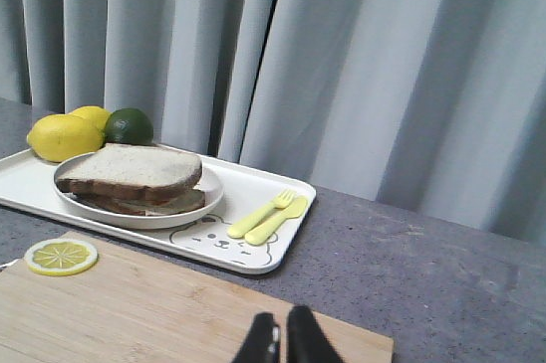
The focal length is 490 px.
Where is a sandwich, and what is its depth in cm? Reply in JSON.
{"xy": [127, 179], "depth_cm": 53.2}
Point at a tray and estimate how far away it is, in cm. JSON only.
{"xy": [9, 181], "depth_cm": 58.0}
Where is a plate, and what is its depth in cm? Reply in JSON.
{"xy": [211, 184], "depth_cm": 64.9}
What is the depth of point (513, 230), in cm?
72.8
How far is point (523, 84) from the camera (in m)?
0.64
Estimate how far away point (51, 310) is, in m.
0.38
